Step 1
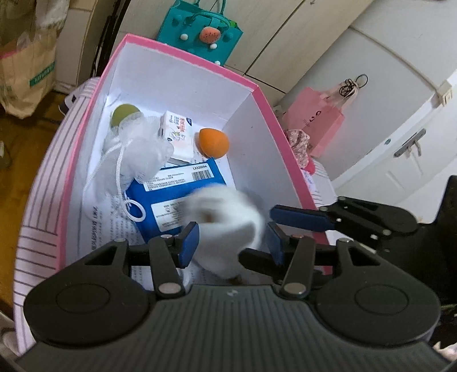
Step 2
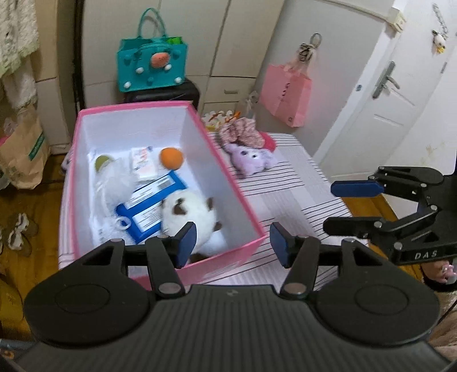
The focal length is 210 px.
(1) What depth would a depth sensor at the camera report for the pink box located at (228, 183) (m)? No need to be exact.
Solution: 0.28 metres
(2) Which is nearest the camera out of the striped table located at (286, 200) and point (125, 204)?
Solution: Point (125, 204)
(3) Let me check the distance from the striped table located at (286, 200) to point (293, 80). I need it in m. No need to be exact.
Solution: 0.76 metres
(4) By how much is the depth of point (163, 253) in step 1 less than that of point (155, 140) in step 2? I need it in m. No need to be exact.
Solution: 0.31 metres
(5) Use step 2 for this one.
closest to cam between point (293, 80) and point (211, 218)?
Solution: Point (211, 218)
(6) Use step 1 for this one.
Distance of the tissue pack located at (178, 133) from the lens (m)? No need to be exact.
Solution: 0.27 metres
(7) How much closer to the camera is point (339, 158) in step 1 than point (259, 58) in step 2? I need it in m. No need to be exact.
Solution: 0.27 metres
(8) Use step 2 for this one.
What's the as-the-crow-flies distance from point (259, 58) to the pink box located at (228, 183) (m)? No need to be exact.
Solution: 1.16 metres
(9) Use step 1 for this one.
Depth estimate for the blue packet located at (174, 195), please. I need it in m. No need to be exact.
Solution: 0.22 metres
